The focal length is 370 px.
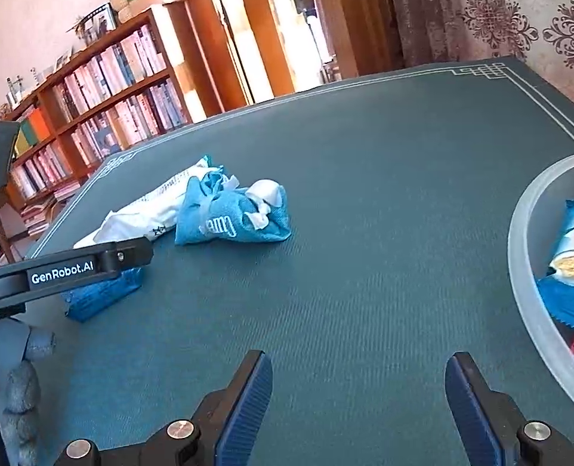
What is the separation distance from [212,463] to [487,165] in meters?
0.279

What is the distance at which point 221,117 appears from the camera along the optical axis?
0.589 metres

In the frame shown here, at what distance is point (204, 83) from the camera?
1.431m

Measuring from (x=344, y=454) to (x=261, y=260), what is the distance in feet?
0.496

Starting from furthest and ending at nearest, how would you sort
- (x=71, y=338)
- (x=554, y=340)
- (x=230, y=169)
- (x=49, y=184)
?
1. (x=49, y=184)
2. (x=230, y=169)
3. (x=71, y=338)
4. (x=554, y=340)

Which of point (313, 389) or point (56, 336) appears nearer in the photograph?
point (313, 389)

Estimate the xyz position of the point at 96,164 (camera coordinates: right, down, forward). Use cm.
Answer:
(-98.3, -35.6, 167.1)

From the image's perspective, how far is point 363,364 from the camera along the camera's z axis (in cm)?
16.8

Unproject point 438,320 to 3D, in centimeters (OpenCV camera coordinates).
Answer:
(7.6, 4.4, 17.1)

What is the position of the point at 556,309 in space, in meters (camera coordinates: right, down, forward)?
(0.111, 0.031, 0.120)

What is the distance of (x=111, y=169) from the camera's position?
0.626 meters

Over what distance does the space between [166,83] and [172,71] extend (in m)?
0.124

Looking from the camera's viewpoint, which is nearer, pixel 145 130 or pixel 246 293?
pixel 246 293

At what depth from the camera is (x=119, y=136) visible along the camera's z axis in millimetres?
1510

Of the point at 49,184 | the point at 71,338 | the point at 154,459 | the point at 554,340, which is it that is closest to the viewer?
the point at 154,459

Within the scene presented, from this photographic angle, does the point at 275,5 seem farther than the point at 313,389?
Yes

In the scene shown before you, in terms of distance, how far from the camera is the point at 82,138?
1600 millimetres

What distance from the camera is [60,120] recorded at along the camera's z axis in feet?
5.121

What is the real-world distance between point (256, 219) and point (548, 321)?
0.606 feet

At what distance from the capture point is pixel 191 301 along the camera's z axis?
0.254m

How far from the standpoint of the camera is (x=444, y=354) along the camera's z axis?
0.507ft

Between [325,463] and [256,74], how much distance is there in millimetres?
1651

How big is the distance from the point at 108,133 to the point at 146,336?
1.607 metres
